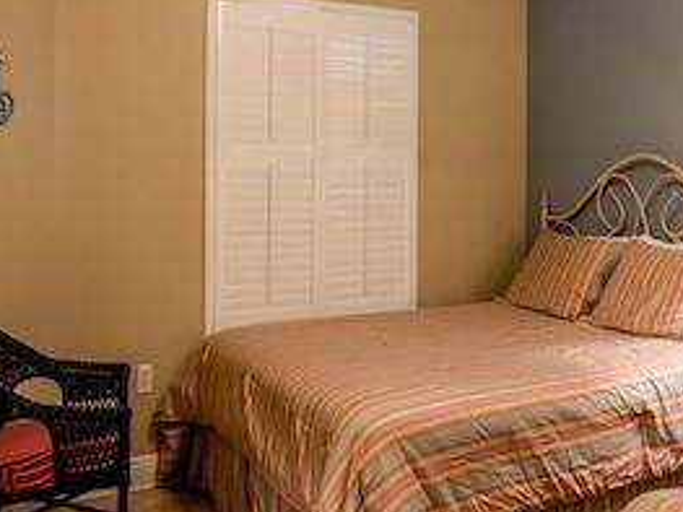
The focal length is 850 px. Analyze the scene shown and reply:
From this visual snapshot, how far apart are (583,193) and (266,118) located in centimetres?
166

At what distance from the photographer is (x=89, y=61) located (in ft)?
11.3

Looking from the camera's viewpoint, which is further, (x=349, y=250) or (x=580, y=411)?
(x=349, y=250)

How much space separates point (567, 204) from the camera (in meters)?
4.37

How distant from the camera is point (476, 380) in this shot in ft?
9.16

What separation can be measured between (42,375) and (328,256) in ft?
4.82

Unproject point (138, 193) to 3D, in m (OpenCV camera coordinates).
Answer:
(-0.85, -0.27, 3.61)

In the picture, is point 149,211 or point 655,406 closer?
point 655,406

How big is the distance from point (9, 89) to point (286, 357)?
143cm

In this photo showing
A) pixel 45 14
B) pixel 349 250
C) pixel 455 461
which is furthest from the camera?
pixel 349 250

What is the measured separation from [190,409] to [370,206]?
4.17 ft

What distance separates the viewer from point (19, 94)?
320cm

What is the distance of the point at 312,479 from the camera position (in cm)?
266

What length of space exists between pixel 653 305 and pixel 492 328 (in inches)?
26.1

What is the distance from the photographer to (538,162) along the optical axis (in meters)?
4.54

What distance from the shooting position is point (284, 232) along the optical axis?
3.95 m

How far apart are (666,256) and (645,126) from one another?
685 millimetres

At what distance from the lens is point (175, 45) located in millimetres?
3596

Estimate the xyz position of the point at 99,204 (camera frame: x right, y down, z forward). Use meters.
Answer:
(-1.00, -0.22, 3.54)

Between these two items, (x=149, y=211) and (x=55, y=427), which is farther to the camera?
(x=149, y=211)

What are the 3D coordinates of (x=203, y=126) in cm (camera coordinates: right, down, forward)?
(-60, -58, 370)

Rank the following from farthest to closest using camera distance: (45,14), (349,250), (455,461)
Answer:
(349,250)
(45,14)
(455,461)

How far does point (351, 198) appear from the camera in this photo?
13.5 ft
